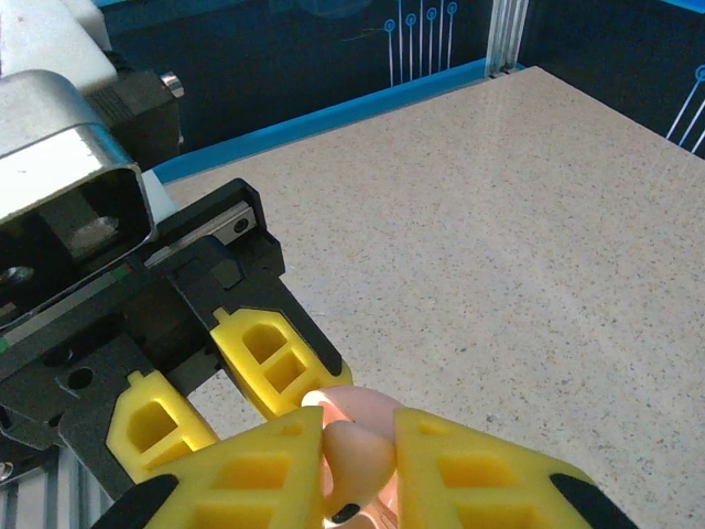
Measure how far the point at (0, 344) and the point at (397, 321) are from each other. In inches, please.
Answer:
13.0 inches
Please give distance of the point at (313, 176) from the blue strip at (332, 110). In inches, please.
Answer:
7.6 inches
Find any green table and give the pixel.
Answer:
Can't see any green table
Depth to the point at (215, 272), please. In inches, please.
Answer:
5.0 inches
